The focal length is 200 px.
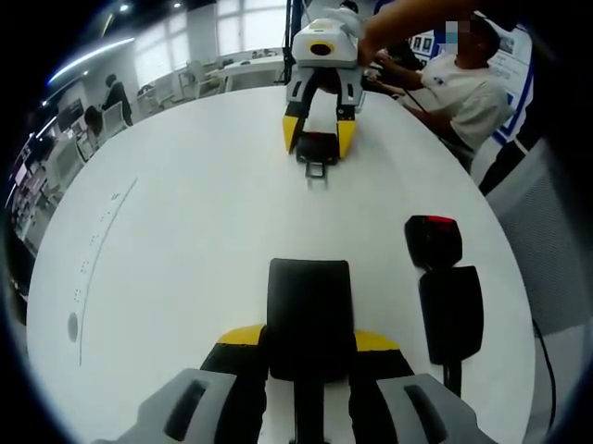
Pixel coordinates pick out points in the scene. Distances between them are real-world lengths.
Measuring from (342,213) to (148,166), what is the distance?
1.048 feet

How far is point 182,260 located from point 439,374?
23.6 cm

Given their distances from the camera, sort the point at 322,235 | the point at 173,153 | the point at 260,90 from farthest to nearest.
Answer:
1. the point at 260,90
2. the point at 173,153
3. the point at 322,235

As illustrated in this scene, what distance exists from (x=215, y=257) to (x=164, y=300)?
60 mm

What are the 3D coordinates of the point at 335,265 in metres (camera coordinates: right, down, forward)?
(0.019, 0.017, 0.120)

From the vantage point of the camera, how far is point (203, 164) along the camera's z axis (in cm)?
22.7

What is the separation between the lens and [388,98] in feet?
1.550

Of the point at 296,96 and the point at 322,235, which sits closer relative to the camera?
the point at 322,235

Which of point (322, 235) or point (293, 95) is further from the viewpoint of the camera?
point (293, 95)

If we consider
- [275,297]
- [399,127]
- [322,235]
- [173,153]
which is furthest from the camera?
[399,127]

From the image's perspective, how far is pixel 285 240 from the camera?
0.164m

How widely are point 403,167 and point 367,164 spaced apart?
56 millimetres

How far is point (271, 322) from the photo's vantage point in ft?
0.330

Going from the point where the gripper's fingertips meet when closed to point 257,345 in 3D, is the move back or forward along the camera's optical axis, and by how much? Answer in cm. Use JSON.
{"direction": "back", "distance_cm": 3.1}

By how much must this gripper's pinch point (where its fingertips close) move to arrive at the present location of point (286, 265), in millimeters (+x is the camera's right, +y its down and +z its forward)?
(-15, -42, 4)

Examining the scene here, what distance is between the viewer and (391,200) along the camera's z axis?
197mm

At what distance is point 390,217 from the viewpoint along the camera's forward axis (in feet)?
0.600

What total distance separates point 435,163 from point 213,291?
0.350 metres

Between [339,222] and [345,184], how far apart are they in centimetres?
5.5

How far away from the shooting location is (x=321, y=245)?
0.163 m

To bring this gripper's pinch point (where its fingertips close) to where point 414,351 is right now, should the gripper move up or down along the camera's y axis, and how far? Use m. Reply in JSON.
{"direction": "down", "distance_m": 0.026}

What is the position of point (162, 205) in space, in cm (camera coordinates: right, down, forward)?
(-16.7, -3.9, 18.5)

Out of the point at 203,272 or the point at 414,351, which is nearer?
the point at 414,351

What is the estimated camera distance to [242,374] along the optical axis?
62mm

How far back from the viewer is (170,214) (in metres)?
0.178

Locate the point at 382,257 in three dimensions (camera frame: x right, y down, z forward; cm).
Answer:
(6.5, 1.6, 15.8)

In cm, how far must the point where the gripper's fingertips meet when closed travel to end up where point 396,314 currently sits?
6.7
